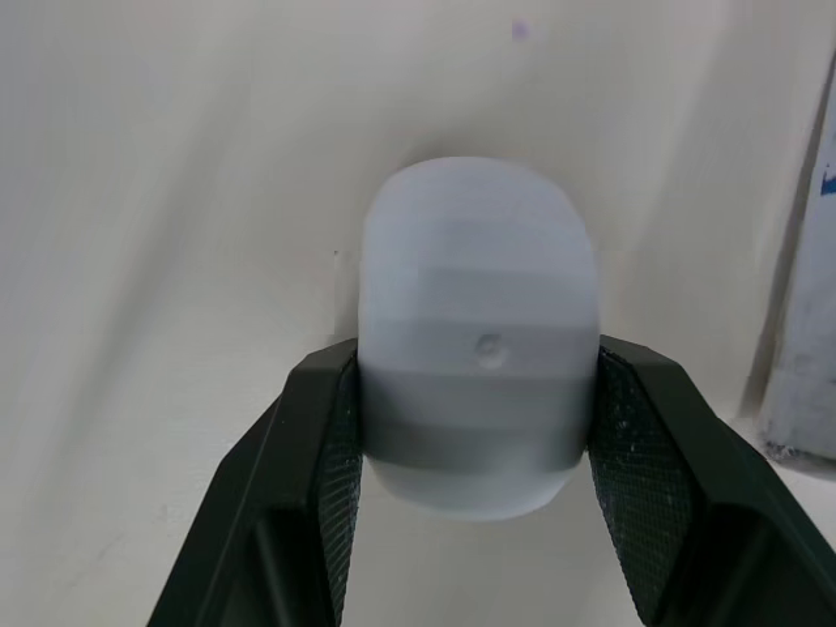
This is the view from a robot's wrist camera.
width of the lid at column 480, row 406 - 39 mm
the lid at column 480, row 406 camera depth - 80 mm
